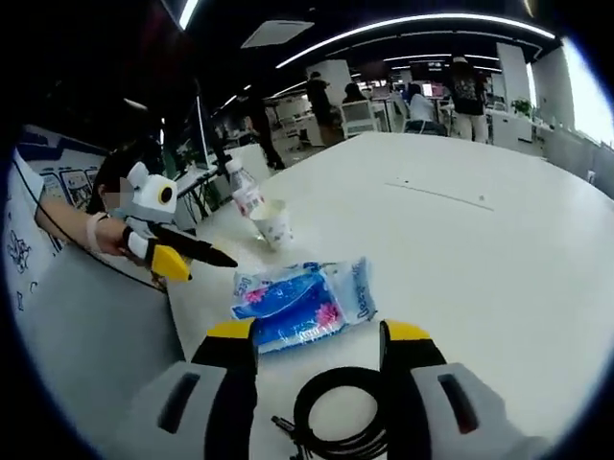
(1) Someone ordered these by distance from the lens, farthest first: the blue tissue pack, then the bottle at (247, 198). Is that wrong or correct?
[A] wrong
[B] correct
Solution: A
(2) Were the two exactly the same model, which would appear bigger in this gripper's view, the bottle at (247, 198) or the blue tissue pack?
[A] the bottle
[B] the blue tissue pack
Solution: B
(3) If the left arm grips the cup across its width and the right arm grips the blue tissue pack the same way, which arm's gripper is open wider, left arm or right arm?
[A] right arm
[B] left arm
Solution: A
